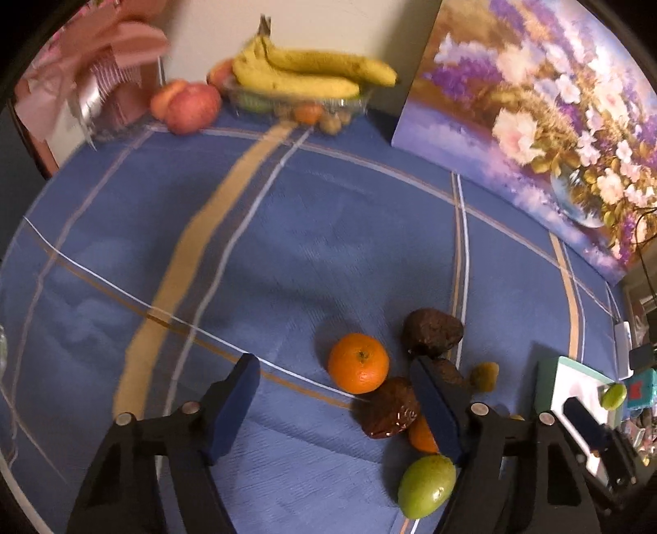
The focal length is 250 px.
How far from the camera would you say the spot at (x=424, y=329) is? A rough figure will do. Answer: ~16 centimeters
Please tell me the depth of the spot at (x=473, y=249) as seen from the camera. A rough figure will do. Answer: ~23 centimeters
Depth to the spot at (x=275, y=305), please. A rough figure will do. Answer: ~18 centimeters
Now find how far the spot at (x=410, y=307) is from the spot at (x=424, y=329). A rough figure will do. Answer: ~4 centimeters
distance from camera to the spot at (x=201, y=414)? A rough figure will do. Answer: ~7 centimeters
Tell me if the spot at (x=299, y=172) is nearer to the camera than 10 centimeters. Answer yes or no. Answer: no
